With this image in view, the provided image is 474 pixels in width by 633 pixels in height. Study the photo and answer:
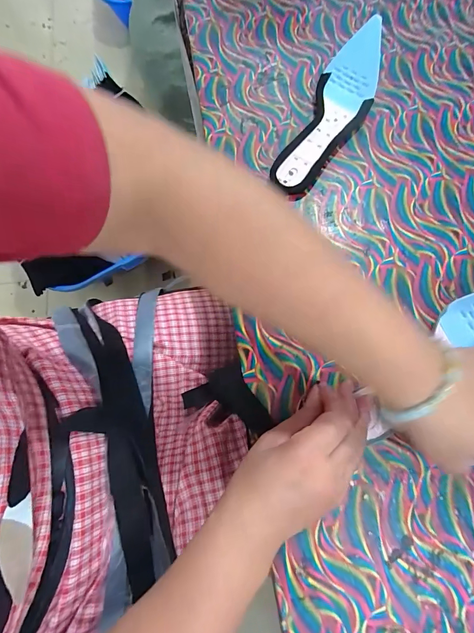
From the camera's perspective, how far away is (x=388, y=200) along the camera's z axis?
36.7 centimetres

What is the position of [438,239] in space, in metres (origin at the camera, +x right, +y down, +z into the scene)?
(0.221, -0.085, 0.350)

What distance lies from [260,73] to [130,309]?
36.5 cm

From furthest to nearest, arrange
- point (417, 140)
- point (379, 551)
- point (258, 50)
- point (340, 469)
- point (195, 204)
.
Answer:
point (258, 50) > point (417, 140) > point (379, 551) > point (340, 469) > point (195, 204)

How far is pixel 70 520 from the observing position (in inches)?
10.93

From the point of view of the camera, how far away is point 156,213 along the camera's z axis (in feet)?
0.615

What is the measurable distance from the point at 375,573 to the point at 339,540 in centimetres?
3.7

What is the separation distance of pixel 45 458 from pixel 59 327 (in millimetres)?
177

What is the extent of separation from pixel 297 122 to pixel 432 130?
0.165 meters

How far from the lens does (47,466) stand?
269mm

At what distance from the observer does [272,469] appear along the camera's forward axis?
0.762 feet

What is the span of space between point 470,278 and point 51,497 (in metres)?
0.452

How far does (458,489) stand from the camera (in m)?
0.281

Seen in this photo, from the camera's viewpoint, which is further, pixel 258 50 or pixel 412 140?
pixel 258 50

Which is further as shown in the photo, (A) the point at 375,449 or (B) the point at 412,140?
(B) the point at 412,140

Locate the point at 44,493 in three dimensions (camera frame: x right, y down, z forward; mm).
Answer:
(-158, 145, 261)

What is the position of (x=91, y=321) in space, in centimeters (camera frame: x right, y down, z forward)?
(-18.9, 0.7, 41.2)

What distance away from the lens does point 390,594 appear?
0.852ft

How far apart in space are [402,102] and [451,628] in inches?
21.48

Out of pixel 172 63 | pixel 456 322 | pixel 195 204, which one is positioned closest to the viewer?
pixel 195 204

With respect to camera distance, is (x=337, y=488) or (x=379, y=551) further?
(x=379, y=551)

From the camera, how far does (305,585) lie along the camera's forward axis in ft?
0.858

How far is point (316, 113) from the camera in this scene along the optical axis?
1.299ft
